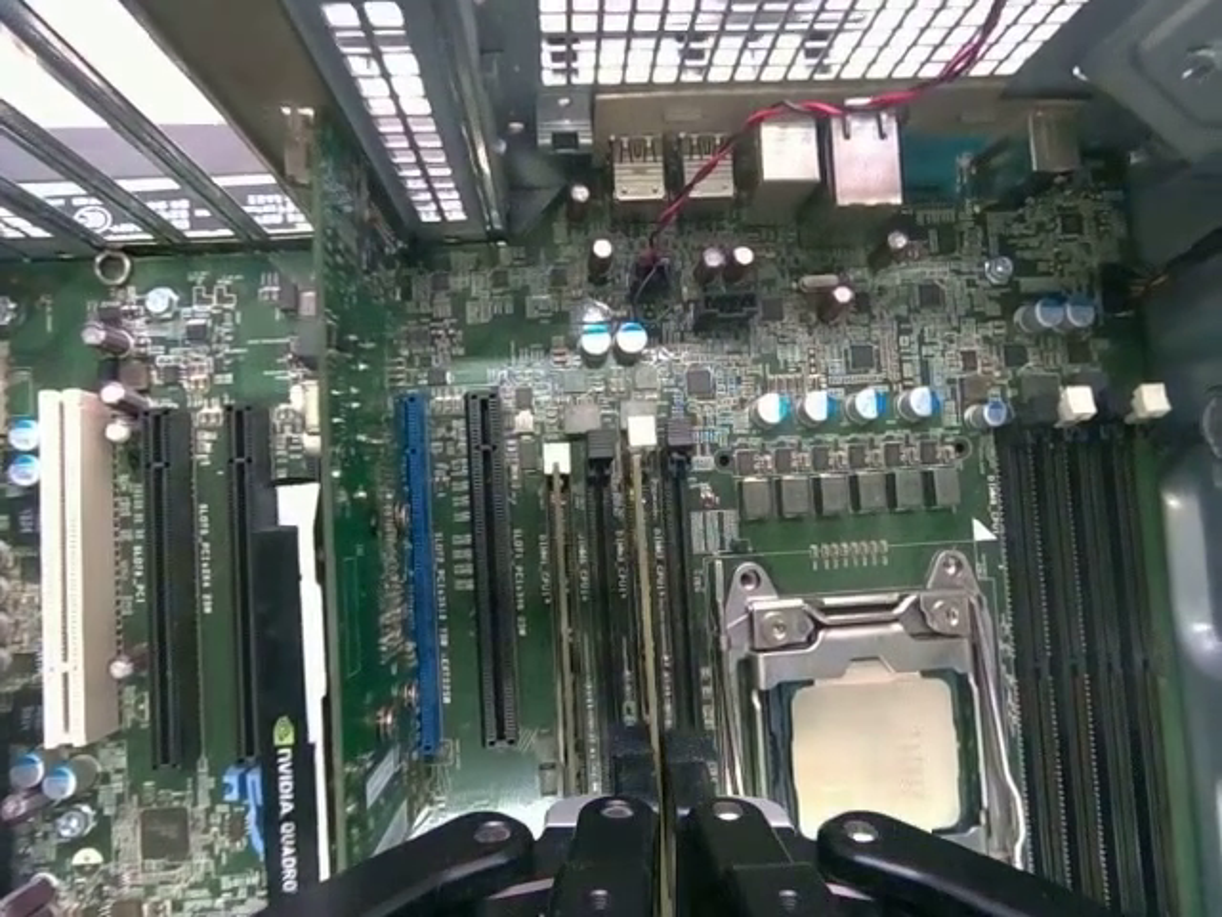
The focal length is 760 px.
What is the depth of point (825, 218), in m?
0.193
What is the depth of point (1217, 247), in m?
0.184
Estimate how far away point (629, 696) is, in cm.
19.4
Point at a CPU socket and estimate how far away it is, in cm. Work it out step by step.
Position in the image: (869, 736)
Edges: (725, 721), (1005, 705)
Apparent size = sqrt((1005 - 725)**2 + (721 - 705)**2) = 280 px
Physical size ~ 7.7 cm
Distance = focal length * physical size / apparent size = 760 * 7.7 / 280 = 20.9 cm
